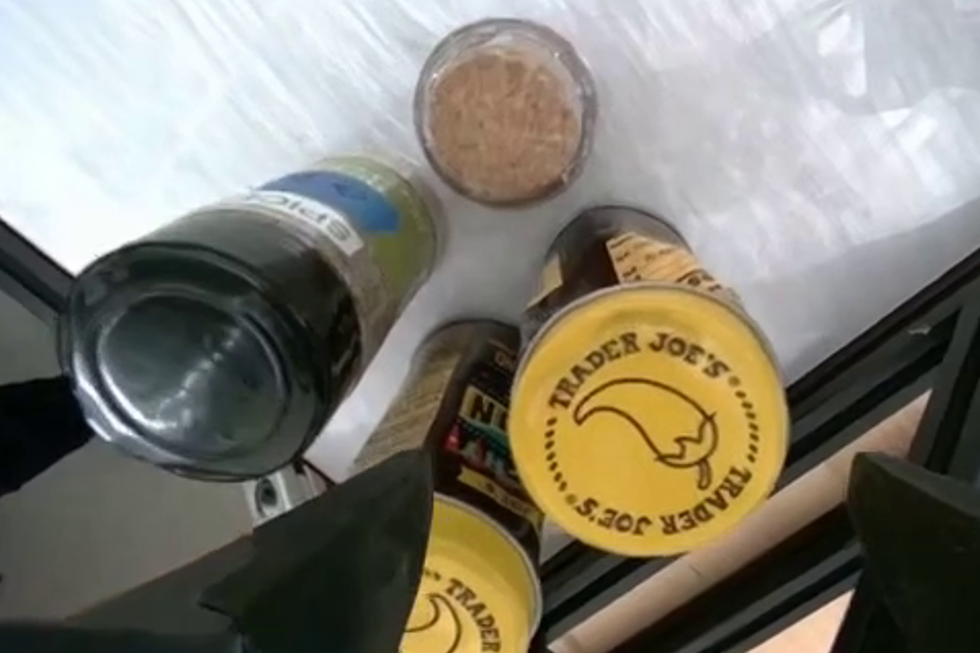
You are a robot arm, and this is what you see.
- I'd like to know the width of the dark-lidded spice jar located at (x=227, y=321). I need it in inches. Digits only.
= 1.7
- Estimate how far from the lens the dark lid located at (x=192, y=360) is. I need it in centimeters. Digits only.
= 10.6
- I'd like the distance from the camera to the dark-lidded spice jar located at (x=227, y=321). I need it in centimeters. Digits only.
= 10.4
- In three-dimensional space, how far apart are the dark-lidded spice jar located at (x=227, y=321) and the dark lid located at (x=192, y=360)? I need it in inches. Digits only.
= 0.4
